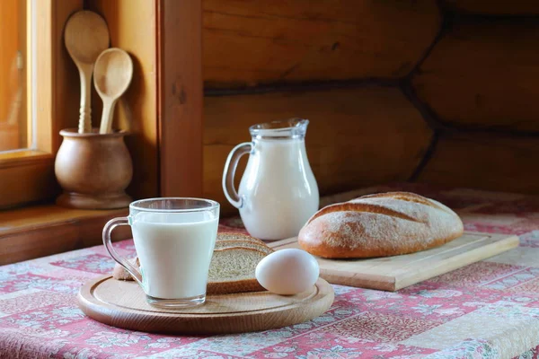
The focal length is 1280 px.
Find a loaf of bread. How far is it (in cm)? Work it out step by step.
Location: (379, 226)
Edge pixels: (298, 237), (460, 219)
Span in pixels = sqrt((460 - 298)^2 + (237 - 219)^2) = 163 px
Physical span: about 19.1 cm
Distance = focal length * physical span / span in pixels = 1280 * 19.1 / 163 = 150.0 cm
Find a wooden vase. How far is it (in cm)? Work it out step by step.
Location: (93, 170)
Edge pixels: (75, 128), (104, 208)
Span in pixels = sqrt((104 - 75)^2 + (208 - 128)^2) = 85 px
Physical span: about 11.1 cm
Distance = focal length * physical span / span in pixels = 1280 * 11.1 / 85 = 167.2 cm
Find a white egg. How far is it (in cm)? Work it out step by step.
Location: (287, 271)
Edge pixels: (255, 274), (319, 269)
Span in pixels = sqrt((319 - 255)^2 + (274 - 269)^2) = 64 px
Physical span: about 6.5 cm
Distance = focal length * physical span / span in pixels = 1280 * 6.5 / 64 = 130.0 cm
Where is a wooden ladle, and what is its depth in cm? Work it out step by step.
Location: (85, 55)
Edge pixels: (84, 132), (86, 10)
Span in pixels = sqrt((86 - 84)^2 + (132 - 10)^2) = 122 px
Physical span: about 16.3 cm
Distance = focal length * physical span / span in pixels = 1280 * 16.3 / 122 = 171.0 cm
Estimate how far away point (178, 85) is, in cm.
171.7
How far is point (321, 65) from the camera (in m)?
2.04
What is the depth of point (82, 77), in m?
1.70
